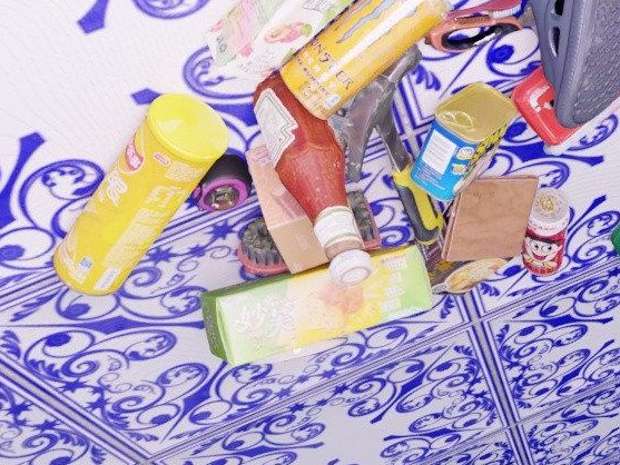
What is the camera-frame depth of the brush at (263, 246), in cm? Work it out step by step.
Edge pixels: (236, 253), (373, 216)
True size across the view ≈ 14.8 cm
Apparent size = √((373 - 236)² + (253 - 216)²) = 142 px
Focal length ≈ 1020 px
Distance = focal length · true size / apparent size = 1020 · 14.8 / 142 = 106.3 cm
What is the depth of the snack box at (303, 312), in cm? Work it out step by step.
Edge pixels: (206, 334), (429, 278)
True size across the view ≈ 23.7 cm
Apparent size = √((429 - 206)² + (334 - 278)²) = 230 px
Distance = focal length · true size / apparent size = 1020 · 23.7 / 230 = 105.1 cm
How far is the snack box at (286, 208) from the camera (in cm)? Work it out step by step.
Edge pixels: (251, 147), (312, 268)
True size across the view ≈ 13.0 cm
Apparent size = √((312 - 251)² + (268 - 147)²) = 136 px
Distance = focal length · true size / apparent size = 1020 · 13.0 / 136 = 97.5 cm
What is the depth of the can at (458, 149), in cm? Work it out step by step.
Edge pixels: (493, 87), (426, 192)
True size across the view ≈ 12.1 cm
Apparent size = √((493 - 426)² + (192 - 87)²) = 125 px
Distance = focal length · true size / apparent size = 1020 · 12.1 / 125 = 98.7 cm
